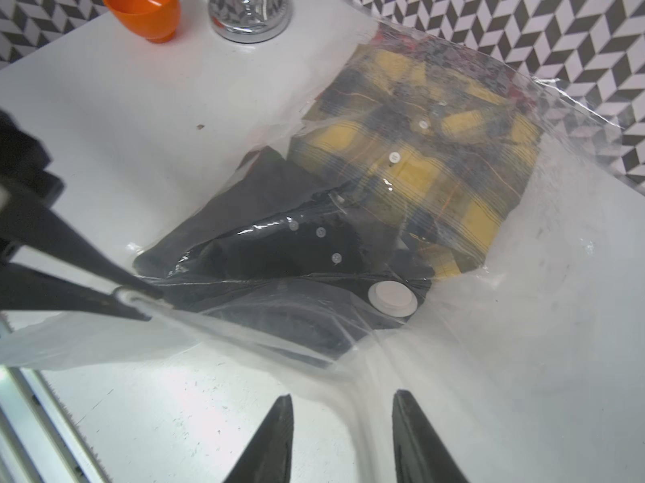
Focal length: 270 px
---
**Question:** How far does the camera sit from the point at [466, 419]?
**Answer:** About 30.0 cm.

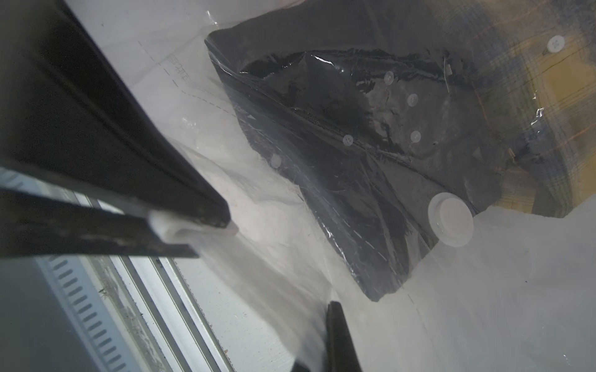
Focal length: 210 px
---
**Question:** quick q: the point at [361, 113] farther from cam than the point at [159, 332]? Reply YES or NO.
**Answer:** NO

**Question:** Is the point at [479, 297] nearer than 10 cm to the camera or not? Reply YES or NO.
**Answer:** NO

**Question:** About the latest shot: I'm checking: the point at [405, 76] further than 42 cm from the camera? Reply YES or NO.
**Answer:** NO

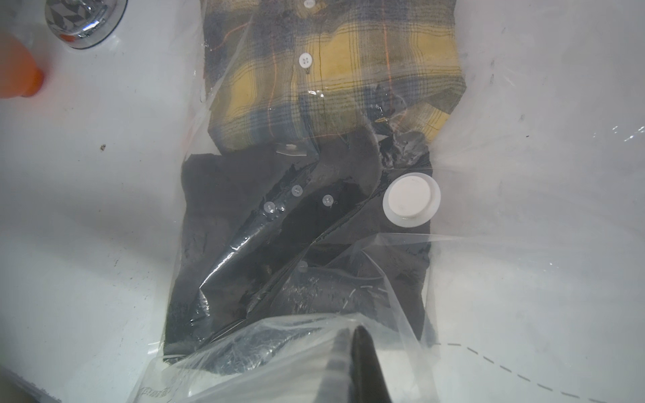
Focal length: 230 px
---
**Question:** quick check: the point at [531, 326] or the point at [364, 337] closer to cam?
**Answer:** The point at [364, 337] is in front.

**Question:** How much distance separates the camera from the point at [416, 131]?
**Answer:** About 23.7 cm.

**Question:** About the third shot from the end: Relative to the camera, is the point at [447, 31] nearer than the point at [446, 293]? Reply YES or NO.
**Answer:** NO

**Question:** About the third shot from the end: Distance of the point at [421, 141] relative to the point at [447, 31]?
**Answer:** Straight line: 26.4 cm.

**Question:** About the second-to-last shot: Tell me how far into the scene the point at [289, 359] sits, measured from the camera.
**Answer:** It's 25.0 cm away.

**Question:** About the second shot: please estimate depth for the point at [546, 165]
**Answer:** Roughly 20.3 cm from the viewpoint.

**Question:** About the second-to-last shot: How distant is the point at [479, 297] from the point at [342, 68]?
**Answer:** The distance is about 30.9 cm.

